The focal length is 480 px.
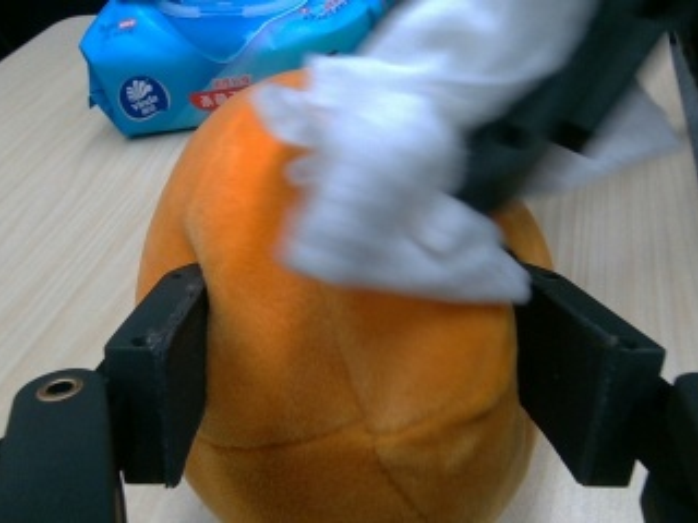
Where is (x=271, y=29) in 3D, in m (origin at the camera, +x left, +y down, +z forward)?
(0.047, -0.139, 0.281)

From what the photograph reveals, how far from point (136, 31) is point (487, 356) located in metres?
0.306

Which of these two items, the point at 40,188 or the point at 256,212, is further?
the point at 40,188

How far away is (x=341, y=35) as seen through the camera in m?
0.280

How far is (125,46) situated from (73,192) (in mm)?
99

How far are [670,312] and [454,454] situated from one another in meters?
0.162

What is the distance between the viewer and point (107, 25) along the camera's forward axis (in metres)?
0.292

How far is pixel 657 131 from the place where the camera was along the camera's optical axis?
99 mm

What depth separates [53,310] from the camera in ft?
0.765

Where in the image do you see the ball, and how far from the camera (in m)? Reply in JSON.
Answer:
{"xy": [334, 402], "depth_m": 0.070}

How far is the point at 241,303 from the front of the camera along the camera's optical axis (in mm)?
75

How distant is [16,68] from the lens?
0.455 metres

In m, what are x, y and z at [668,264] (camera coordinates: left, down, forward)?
(-0.133, 0.001, 0.206)

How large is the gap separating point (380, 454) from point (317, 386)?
0.043 feet

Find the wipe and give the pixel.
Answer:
[389, 205]

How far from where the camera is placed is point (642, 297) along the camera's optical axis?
0.648 ft

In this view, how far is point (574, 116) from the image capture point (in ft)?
0.231

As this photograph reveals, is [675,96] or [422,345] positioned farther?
[675,96]

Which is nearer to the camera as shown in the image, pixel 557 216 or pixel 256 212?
pixel 256 212
